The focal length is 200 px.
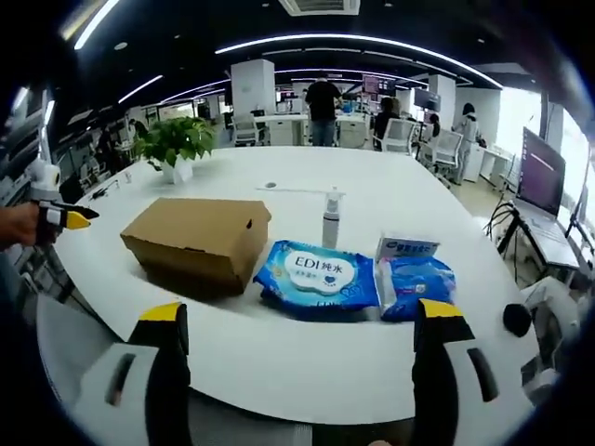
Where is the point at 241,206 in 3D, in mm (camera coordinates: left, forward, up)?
(106, 354, 24)

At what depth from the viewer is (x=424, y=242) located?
0.980 ft

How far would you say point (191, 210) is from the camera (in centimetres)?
35.1

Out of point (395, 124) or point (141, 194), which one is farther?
point (395, 124)

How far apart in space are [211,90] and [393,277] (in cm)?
693.8

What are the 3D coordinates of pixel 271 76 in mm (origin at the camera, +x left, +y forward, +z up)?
(783, 4670, 4266)

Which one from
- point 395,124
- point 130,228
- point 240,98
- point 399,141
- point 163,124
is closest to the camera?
point 130,228

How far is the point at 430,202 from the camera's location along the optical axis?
1.775ft

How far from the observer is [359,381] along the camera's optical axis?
175mm

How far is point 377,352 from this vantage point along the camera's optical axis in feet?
0.676

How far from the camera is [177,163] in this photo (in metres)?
0.699

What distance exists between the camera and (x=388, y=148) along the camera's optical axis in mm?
2284

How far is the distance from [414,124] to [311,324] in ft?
9.142

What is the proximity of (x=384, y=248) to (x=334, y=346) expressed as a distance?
0.190 metres

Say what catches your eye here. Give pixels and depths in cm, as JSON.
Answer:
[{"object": "shoe box", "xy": [199, 241], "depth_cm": 27.5}, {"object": "wipes packs", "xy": [318, 274], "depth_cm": 29.0}]

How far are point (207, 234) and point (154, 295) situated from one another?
0.585 ft

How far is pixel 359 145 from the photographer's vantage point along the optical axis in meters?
2.946

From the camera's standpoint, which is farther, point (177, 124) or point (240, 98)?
point (240, 98)
